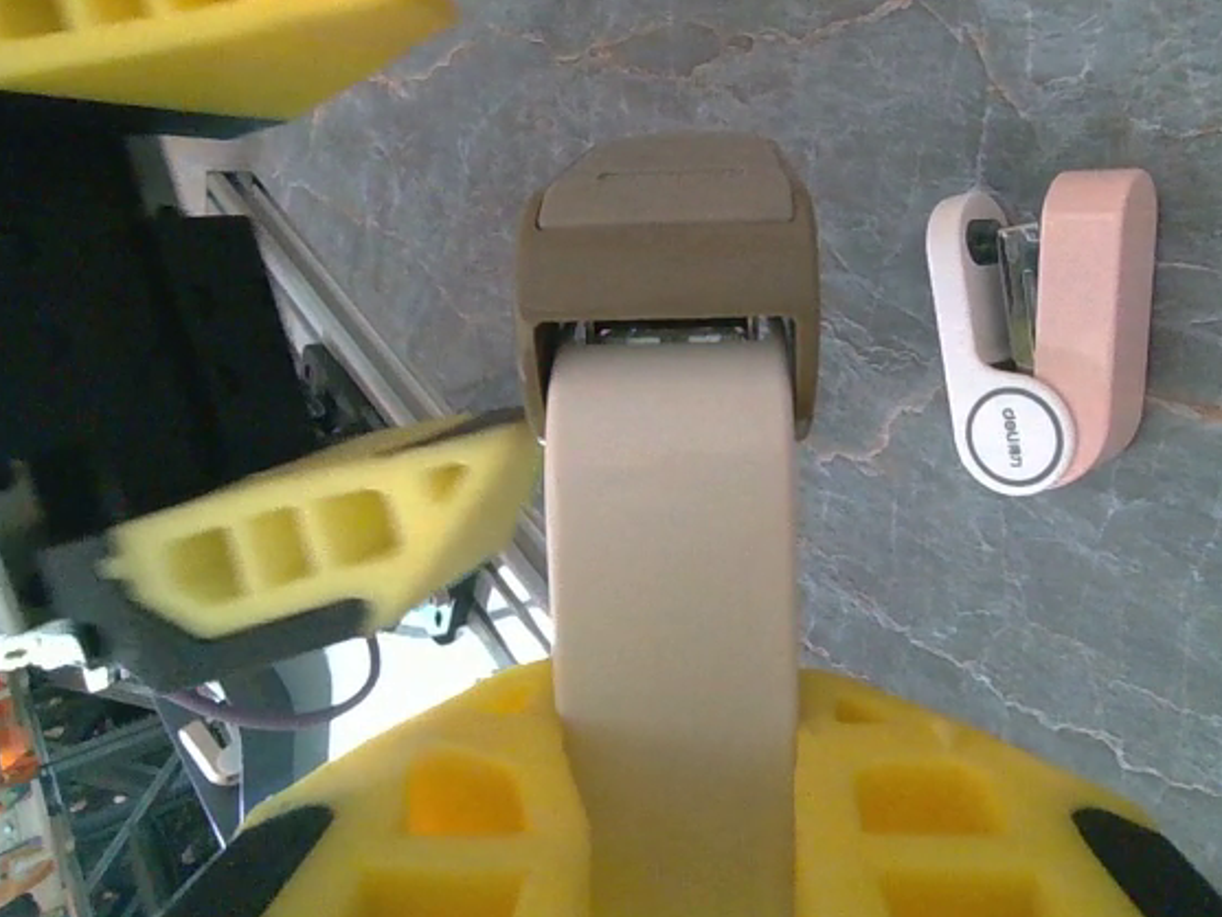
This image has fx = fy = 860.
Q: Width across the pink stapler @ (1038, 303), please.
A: 41 millimeters
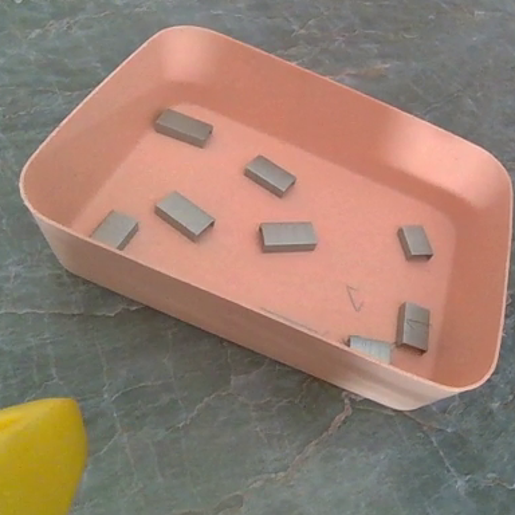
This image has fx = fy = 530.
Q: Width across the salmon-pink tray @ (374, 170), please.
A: 182 millimeters
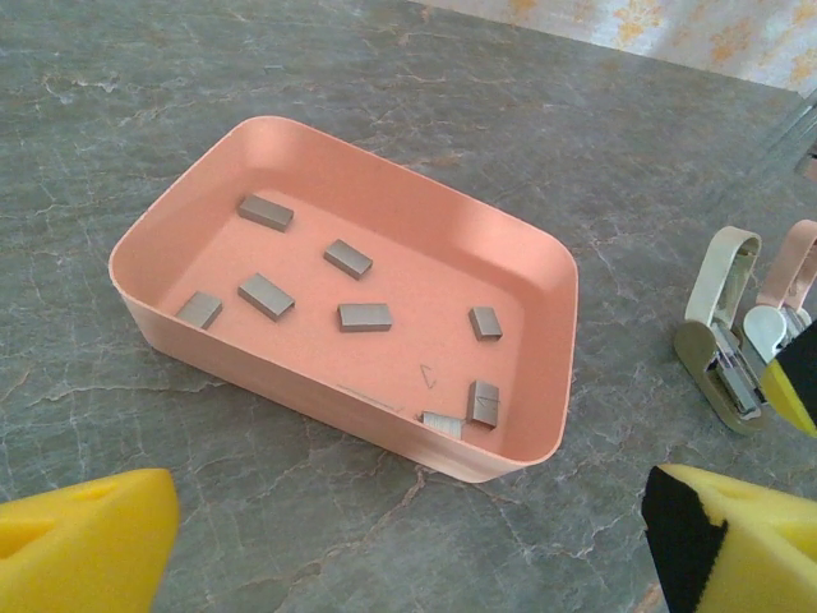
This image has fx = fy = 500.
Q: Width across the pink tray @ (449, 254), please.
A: 182 millimeters
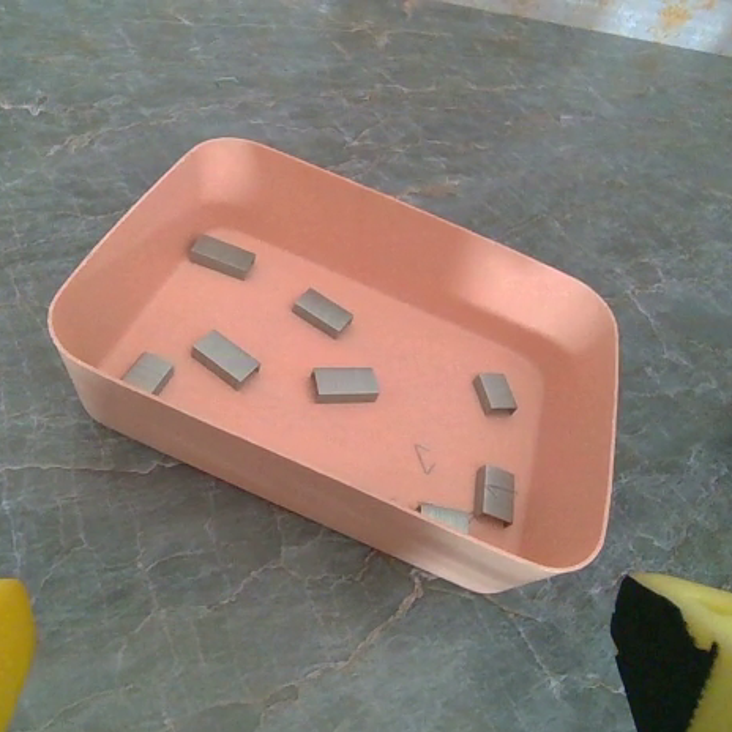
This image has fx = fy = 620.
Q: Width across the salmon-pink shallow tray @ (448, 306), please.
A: 182 millimeters
